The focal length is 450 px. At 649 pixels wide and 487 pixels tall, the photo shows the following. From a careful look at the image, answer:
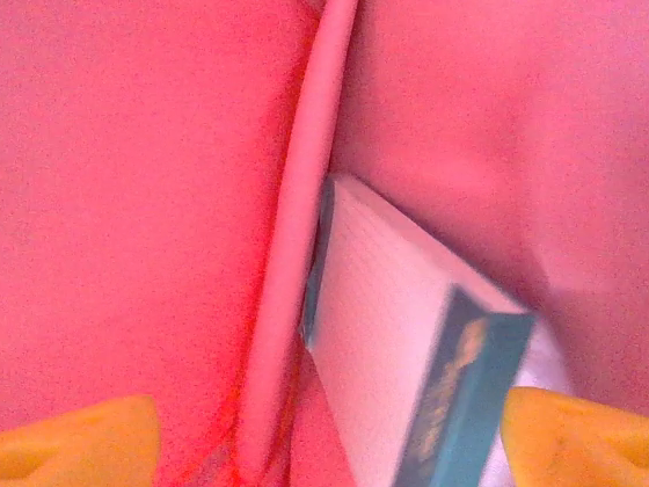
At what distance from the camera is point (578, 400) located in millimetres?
81

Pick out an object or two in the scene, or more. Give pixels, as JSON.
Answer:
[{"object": "backpack", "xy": [125, 194]}, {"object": "book", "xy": [380, 369]}]

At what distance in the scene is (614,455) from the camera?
0.225 ft

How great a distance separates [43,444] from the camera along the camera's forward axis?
70 mm

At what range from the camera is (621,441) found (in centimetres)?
7.4

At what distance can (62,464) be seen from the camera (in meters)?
0.07

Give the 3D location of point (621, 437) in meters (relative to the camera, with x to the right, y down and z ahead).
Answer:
(0.049, 0.032, 0.074)

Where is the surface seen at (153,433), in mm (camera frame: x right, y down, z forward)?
(-35, 39, 93)

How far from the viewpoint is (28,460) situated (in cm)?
6.9

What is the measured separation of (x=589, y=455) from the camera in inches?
2.75

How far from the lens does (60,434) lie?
0.07m
